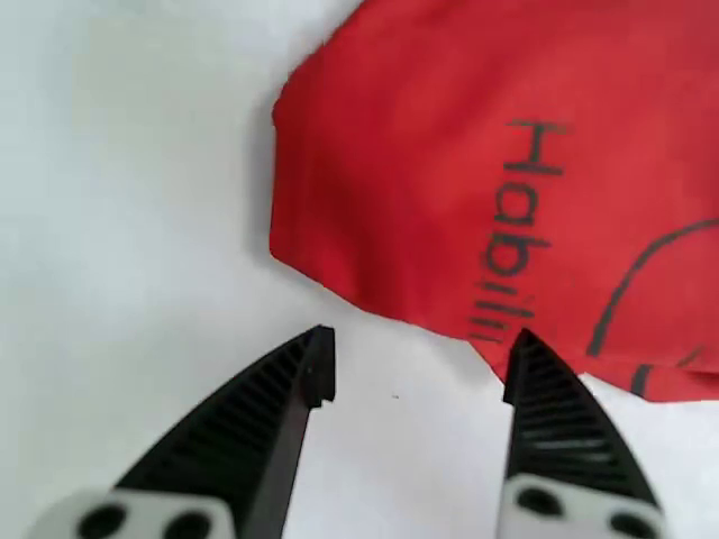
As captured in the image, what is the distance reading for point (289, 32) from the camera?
0.576 ft

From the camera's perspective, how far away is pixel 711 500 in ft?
0.57

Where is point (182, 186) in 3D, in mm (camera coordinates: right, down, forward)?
(-61, -28, 189)

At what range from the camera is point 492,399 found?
0.18 meters

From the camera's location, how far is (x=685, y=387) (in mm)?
174

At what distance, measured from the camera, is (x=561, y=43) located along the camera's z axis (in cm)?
15.5

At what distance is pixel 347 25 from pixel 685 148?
0.11 m

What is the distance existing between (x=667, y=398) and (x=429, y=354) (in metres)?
0.08

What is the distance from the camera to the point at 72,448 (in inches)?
8.49

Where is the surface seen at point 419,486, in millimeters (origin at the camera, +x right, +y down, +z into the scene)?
(27, 84, 193)

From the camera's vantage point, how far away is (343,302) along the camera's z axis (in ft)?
0.62

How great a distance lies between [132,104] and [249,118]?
0.04 metres

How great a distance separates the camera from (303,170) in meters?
0.17

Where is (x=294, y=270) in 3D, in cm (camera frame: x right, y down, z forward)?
(-2.0, 0.3, 19.0)

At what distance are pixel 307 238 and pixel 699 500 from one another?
164 millimetres

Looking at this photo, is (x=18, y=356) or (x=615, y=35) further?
(x=18, y=356)

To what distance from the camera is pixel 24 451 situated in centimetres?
22.1

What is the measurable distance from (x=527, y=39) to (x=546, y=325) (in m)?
0.09

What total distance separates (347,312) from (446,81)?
8.6cm
